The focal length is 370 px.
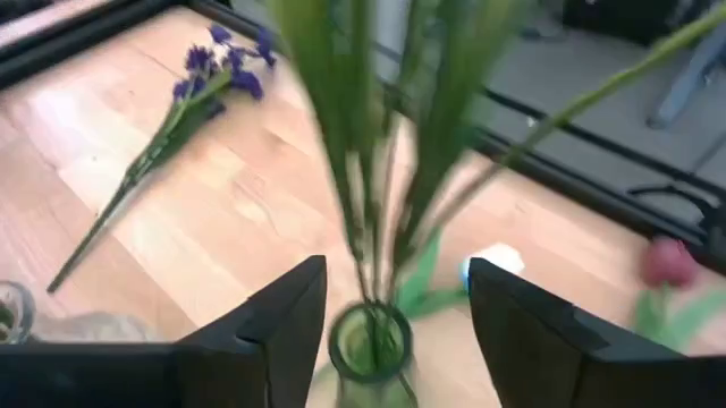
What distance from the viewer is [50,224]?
35.6 cm

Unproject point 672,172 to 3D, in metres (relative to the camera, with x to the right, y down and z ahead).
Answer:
(1.171, -0.128, 1.384)

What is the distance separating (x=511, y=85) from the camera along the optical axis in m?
1.697

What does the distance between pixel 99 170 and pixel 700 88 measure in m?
2.264

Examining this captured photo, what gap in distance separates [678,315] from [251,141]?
1.374 feet

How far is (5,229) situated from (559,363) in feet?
1.590

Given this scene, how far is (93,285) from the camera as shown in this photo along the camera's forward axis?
316mm

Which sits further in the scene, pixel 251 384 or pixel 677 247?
pixel 677 247

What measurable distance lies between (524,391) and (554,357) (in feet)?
0.048

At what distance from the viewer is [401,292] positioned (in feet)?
0.935

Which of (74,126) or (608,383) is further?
(74,126)

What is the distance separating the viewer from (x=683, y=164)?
1.411 metres

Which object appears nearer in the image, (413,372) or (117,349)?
(117,349)

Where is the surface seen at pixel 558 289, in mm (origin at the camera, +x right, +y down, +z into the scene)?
(156, 67, 295)

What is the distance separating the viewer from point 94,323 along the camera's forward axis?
0.288 m

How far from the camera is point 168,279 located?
1.037 ft

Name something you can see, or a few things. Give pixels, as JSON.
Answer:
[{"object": "green glass vase", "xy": [365, 349]}]

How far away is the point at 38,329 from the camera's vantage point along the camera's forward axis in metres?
0.291
